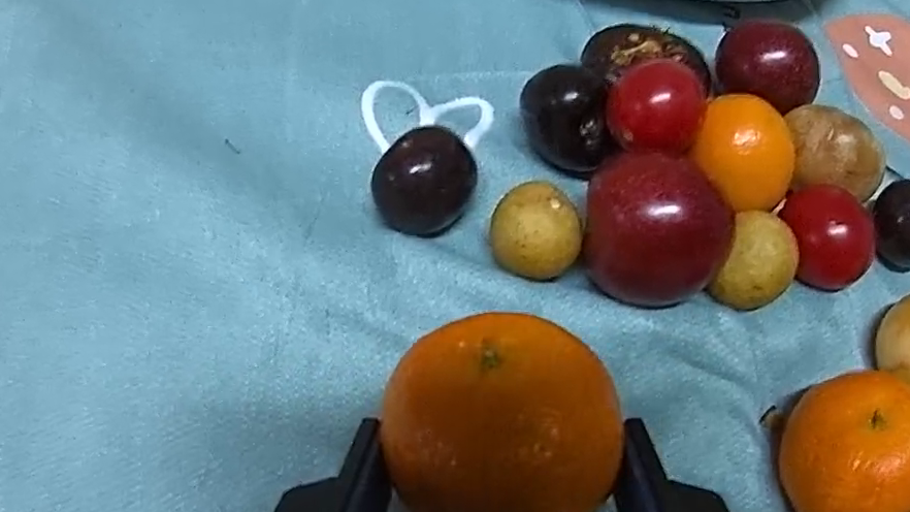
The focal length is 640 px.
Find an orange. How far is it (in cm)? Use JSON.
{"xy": [501, 430], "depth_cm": 9.8}
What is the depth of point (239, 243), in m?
0.169
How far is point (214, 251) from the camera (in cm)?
16.7
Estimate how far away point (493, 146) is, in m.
0.195
